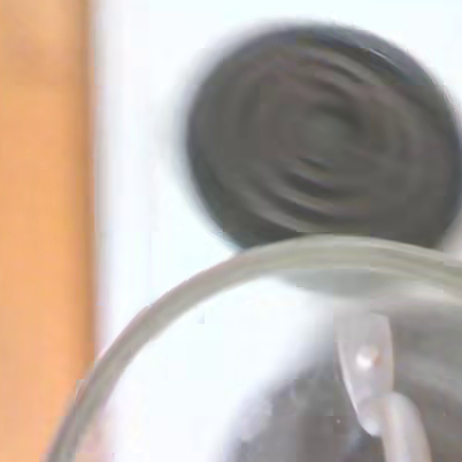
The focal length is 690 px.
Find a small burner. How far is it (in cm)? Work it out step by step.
Position in the image: (321, 132)
Endpoints: (187, 136), (460, 136)
Span in the image = 460 − 187 = 273 px
Actual span ≈ 15.3 cm
Depth = focal length × actual span ÷ span in the image = 690 × 15.3 ÷ 273 = 38.7 cm
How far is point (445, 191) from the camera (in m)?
0.376
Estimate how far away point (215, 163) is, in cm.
37.2
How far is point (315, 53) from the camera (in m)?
0.399
